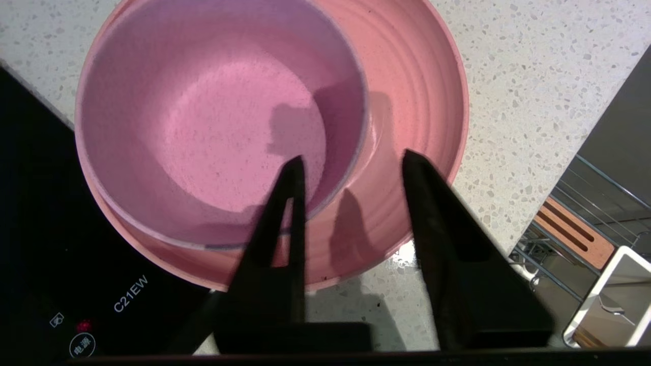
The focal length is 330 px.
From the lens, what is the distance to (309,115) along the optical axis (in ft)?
0.620

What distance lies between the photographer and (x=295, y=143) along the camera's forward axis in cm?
18.8

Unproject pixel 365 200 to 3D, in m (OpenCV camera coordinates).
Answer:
(0.022, 0.007, 0.182)

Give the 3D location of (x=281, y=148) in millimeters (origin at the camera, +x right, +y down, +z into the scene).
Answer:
(-25, -22, 187)

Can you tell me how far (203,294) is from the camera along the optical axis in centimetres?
17.1

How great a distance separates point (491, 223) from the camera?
0.185 meters

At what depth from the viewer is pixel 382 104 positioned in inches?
7.57

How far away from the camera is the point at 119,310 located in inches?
6.69

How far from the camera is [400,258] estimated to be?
187 mm

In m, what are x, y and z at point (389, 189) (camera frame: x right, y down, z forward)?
(0.035, 0.001, 0.181)

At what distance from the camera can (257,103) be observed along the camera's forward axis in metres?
0.189

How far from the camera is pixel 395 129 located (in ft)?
0.622
